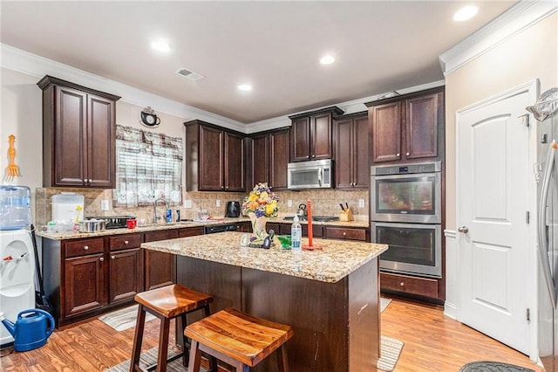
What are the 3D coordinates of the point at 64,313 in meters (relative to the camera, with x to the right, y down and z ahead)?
(-2.11, 1.25, 2.69)

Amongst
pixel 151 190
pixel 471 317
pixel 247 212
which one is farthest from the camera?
pixel 151 190

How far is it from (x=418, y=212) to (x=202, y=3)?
9.99 ft

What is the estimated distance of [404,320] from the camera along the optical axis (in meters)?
2.82

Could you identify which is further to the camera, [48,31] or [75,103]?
[75,103]

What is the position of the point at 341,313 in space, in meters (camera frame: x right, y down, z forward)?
(0.34, 0.69, 1.49)

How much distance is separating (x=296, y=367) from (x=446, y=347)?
59.0 inches

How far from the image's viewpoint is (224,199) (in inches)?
210

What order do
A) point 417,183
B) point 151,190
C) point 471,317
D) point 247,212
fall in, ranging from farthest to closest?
point 151,190 > point 417,183 > point 471,317 > point 247,212

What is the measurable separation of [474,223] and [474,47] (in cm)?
169

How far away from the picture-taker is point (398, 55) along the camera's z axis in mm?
2949

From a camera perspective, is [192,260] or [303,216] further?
[303,216]

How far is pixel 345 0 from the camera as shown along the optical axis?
2.10m

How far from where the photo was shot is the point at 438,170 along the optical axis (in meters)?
3.12

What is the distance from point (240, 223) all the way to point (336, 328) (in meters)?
3.35

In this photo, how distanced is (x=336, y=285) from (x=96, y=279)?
2707mm

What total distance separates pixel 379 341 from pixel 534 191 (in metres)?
1.66

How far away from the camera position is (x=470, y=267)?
8.76 ft

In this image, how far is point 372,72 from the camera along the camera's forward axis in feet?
11.0

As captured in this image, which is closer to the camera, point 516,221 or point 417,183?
point 516,221

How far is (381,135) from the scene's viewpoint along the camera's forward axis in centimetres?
361

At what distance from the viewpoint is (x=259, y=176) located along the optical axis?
17.2 feet

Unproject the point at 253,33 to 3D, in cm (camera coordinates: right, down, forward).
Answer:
(-24, -141, 253)
